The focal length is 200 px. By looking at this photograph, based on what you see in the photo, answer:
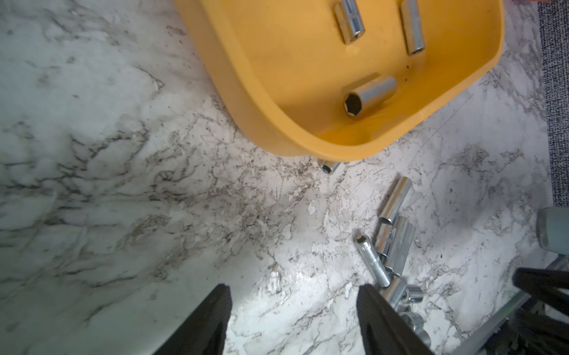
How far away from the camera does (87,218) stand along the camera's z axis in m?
0.091

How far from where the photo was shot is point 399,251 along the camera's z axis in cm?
17.2

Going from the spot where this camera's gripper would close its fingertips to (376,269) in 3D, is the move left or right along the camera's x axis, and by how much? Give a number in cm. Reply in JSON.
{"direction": "right", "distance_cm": 7.0}

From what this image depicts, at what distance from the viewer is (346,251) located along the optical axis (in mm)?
159

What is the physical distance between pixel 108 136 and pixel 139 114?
0.017 m

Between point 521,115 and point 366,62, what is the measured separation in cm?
38.0

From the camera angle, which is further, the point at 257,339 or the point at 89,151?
the point at 257,339

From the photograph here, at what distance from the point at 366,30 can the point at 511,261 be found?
38.8 cm

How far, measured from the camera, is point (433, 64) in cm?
19.8

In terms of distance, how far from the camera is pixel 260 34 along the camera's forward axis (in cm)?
12.9

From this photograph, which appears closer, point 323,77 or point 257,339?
point 257,339

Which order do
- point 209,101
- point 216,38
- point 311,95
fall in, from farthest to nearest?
1. point 311,95
2. point 209,101
3. point 216,38

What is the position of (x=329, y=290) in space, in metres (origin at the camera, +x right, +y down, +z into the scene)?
(0.030, 0.078, 0.150)

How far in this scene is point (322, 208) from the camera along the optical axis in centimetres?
15.0

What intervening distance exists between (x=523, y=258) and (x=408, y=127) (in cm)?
42.8

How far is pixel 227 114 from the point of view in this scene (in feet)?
0.397

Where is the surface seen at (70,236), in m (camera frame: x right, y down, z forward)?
(-0.098, 0.023, 0.088)

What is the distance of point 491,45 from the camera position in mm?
159

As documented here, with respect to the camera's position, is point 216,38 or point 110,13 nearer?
point 216,38

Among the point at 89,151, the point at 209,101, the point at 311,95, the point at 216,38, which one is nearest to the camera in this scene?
the point at 216,38

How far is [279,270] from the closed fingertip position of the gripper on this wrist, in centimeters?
3.9

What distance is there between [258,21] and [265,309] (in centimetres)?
17.4

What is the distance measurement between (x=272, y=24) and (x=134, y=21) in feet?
0.254

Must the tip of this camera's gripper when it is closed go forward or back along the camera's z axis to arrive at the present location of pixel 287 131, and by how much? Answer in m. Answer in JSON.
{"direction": "back", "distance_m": 0.027}

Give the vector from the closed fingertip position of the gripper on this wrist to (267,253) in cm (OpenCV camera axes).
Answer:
(-1.4, -0.6, 3.4)

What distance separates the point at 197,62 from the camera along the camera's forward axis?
115mm

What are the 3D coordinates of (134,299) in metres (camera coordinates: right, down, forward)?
(-0.077, 0.055, 0.098)
